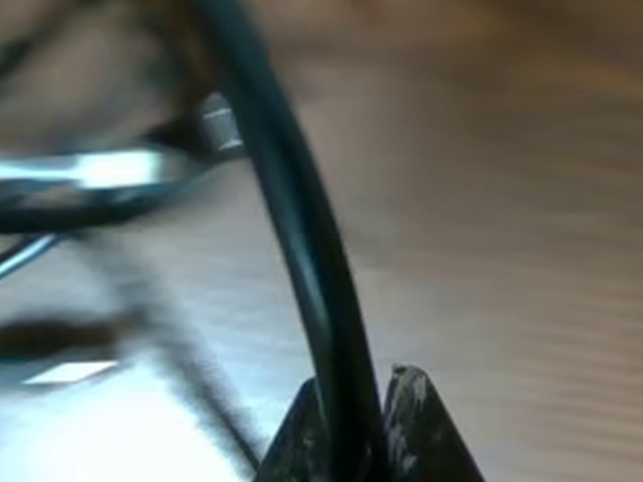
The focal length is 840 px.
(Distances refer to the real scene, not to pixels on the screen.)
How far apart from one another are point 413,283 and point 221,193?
46 millimetres

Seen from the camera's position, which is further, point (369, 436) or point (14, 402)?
point (14, 402)

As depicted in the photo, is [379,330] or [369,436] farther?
[379,330]

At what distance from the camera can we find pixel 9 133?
186mm

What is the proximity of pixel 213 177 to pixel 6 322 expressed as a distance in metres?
0.057

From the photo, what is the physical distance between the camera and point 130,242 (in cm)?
18.7

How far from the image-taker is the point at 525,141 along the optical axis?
0.589 ft

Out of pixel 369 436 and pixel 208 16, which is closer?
pixel 369 436

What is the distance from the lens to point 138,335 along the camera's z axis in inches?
7.46

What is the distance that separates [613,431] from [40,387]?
0.126 metres

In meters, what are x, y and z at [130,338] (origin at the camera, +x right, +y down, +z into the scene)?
(-0.042, 0.021, 0.190)

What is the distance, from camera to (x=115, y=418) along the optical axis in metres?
0.192

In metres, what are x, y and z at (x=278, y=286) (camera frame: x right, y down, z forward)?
(-0.009, 0.009, 0.185)

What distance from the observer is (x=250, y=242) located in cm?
18.5

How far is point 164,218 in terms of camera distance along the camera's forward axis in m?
0.186

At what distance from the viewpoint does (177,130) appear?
0.604 ft

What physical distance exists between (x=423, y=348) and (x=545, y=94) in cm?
6.1

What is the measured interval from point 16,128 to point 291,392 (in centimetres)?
8.4

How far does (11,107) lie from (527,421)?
13.2 centimetres

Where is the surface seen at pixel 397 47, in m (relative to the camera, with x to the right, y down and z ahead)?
(0.017, -0.042, 0.179)

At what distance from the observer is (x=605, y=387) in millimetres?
184
